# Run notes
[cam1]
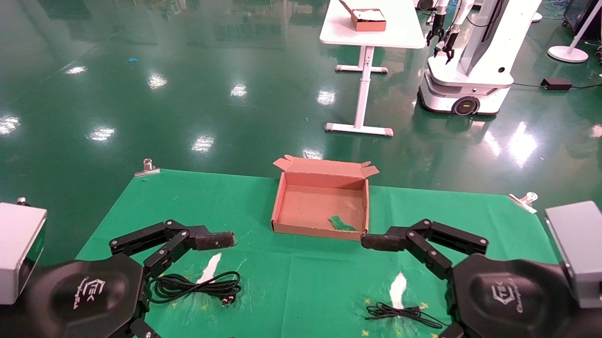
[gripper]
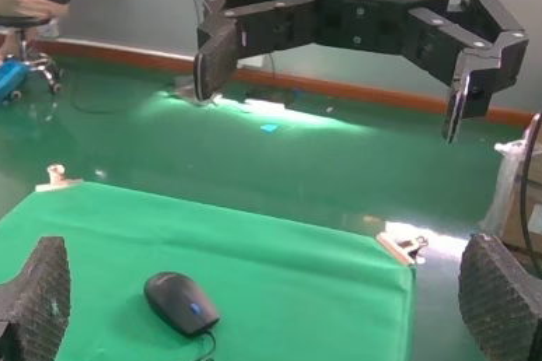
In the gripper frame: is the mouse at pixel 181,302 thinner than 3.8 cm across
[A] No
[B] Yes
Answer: A
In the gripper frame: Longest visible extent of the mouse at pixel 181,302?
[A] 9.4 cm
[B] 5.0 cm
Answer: A
